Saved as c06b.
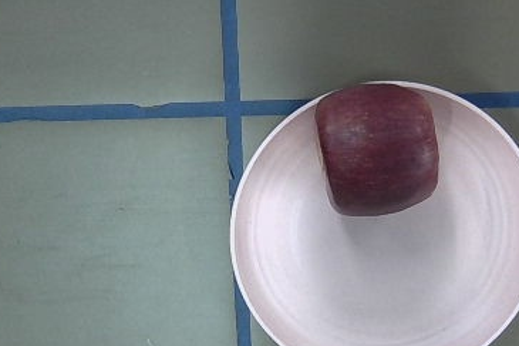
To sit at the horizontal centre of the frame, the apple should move left.
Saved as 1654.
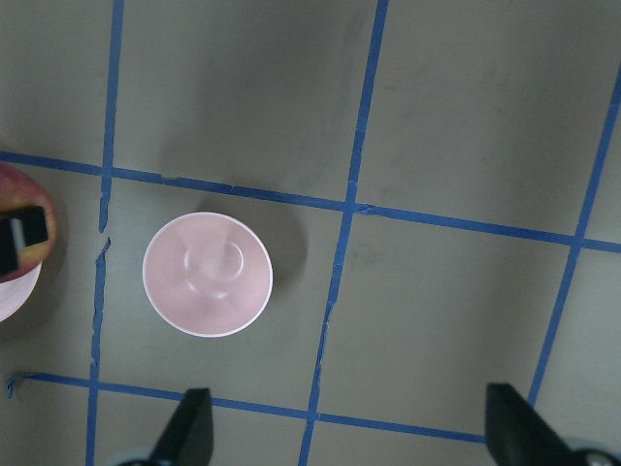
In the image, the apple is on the left.
